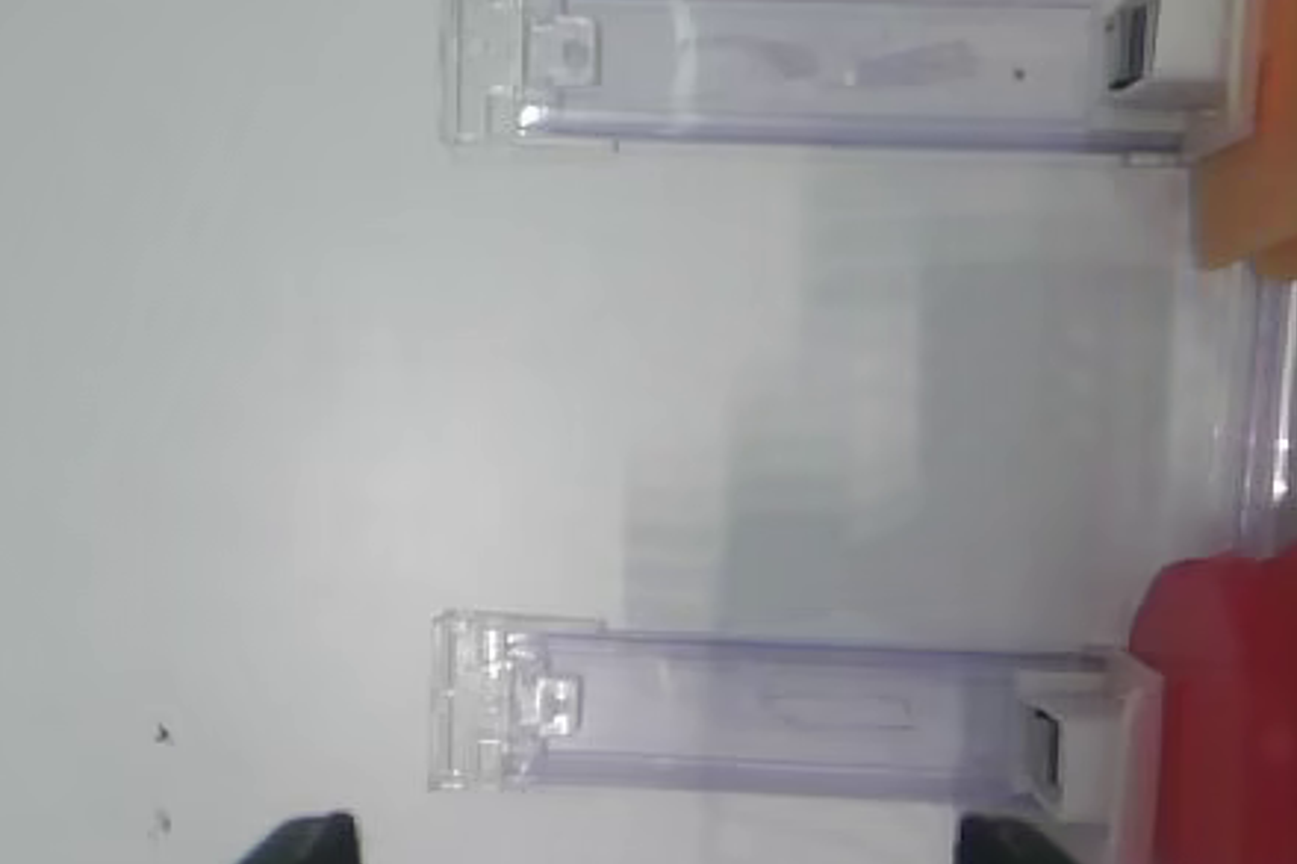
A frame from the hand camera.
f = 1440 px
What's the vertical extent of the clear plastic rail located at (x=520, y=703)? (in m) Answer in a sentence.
It stands 0.047 m high.
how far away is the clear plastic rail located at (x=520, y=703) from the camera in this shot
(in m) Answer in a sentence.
The depth is 0.321 m.
